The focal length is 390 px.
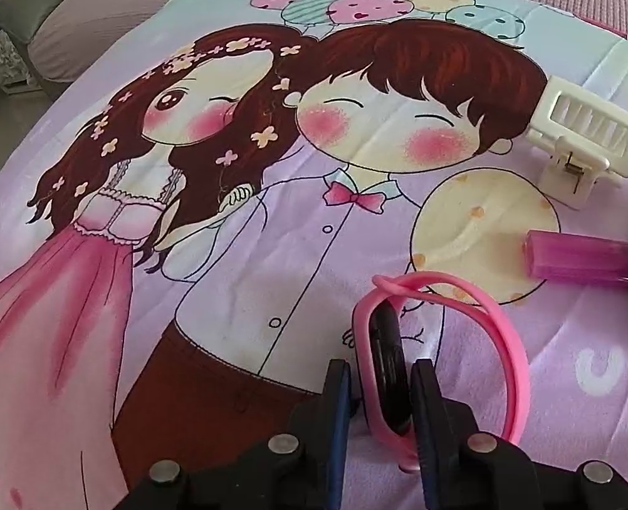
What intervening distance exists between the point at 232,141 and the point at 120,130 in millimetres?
94

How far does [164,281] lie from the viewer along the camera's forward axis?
15.7cm

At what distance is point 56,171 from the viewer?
220mm

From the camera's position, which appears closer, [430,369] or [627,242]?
[430,369]

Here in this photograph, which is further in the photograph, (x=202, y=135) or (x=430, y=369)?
(x=202, y=135)

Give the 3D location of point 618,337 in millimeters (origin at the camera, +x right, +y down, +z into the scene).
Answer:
(112, 30, 108)

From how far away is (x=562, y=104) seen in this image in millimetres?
133

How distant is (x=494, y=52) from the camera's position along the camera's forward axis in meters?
0.193

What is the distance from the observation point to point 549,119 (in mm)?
133

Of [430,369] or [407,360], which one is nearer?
[430,369]

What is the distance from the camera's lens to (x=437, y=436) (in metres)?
0.074

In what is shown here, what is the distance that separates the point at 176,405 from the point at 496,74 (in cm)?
22.4

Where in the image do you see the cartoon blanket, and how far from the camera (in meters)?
(188, 250), 0.163 meters

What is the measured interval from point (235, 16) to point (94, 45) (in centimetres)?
58.9

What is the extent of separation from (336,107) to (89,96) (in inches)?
8.72

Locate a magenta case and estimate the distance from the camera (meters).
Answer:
(587, 258), 0.118 meters

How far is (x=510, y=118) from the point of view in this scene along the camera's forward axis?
16.4 cm

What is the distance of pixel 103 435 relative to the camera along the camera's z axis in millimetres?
127

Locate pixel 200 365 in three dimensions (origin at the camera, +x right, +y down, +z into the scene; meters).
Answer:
(-0.043, 0.040, 0.135)

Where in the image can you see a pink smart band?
(443, 343)
